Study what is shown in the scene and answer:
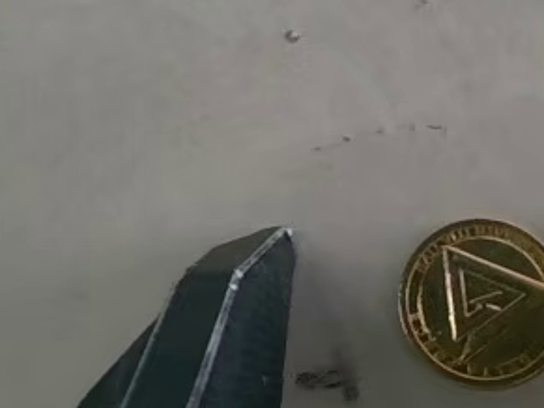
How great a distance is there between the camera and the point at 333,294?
4.27 inches

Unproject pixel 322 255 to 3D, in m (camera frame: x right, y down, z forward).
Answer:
(0.008, 0.008, 0.111)

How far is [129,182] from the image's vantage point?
0.122 metres

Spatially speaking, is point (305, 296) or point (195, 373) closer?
point (195, 373)

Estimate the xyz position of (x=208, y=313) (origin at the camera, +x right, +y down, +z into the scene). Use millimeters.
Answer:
(-6, 11, 76)

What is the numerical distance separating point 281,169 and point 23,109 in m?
0.045

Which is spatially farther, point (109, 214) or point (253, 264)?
point (109, 214)

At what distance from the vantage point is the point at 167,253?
0.384 feet

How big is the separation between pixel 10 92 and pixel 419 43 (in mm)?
69

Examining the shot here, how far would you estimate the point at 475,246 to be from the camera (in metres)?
0.106

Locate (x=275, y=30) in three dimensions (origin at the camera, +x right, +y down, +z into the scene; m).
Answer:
(0.001, -0.029, 0.126)

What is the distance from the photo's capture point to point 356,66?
0.397 feet

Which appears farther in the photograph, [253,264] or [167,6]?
[167,6]

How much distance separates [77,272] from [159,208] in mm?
16

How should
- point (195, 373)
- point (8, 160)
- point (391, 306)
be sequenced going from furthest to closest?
point (8, 160) > point (391, 306) > point (195, 373)

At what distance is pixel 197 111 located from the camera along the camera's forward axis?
0.124 meters

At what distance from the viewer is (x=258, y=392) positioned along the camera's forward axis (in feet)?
0.264

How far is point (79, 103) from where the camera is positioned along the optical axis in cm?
12.9

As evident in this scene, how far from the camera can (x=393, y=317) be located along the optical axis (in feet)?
0.344

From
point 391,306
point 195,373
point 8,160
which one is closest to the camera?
point 195,373

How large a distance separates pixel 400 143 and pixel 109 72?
51mm

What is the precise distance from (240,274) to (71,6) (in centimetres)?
7.5
